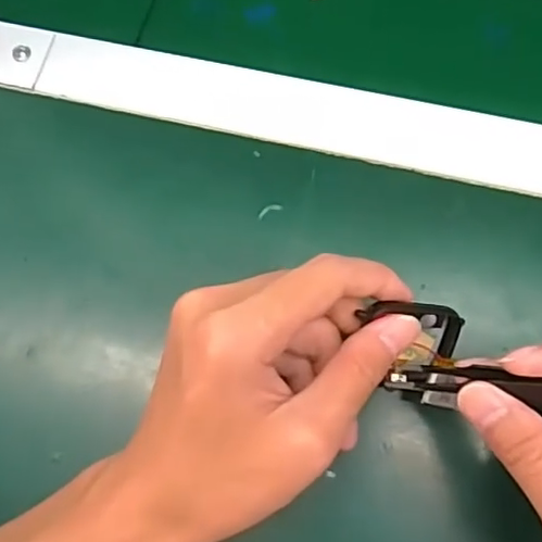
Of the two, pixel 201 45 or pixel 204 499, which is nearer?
pixel 204 499

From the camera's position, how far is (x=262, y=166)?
0.330 metres

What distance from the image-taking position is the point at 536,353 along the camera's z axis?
23.2 cm

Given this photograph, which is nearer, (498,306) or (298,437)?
(298,437)

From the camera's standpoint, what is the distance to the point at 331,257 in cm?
23.8

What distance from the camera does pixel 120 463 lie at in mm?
250

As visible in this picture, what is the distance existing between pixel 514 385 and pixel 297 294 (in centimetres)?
8.9

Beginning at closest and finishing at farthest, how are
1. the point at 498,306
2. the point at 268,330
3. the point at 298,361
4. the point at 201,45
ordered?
the point at 268,330, the point at 298,361, the point at 498,306, the point at 201,45

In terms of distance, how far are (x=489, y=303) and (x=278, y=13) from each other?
20.3 cm

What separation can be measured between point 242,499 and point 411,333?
9.0 cm

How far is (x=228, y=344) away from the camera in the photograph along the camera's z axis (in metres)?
0.216

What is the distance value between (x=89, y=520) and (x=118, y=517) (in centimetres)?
1.4

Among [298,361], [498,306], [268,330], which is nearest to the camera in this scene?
[268,330]

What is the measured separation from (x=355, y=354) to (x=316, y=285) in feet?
0.114

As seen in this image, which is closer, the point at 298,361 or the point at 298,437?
the point at 298,437

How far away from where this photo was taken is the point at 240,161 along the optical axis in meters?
0.331

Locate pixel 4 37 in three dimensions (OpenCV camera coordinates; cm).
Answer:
(-15.5, -13.6, 35.3)

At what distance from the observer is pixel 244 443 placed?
0.227 m

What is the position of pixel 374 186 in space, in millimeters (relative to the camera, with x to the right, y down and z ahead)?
(54, -45, 325)

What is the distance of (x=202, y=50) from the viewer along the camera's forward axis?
351 mm

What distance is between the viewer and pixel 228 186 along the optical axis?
0.331 m

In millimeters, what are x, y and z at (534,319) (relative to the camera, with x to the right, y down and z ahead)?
(129, 23, 305)

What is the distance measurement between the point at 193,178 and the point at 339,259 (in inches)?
4.97
